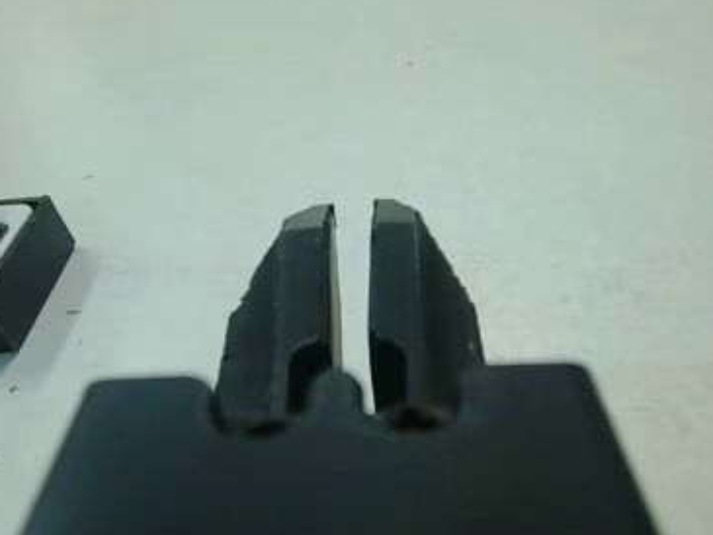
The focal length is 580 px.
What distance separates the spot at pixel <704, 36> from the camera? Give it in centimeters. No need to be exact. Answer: 27 cm
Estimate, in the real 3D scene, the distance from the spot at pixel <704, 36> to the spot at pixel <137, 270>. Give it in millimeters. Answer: 269 mm
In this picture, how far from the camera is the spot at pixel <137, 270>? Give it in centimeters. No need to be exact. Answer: 19 cm
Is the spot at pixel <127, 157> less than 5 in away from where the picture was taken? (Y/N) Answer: N
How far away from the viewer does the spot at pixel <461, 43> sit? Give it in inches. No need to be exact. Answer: 11 in
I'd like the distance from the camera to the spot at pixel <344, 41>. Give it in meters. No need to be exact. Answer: 0.31 m
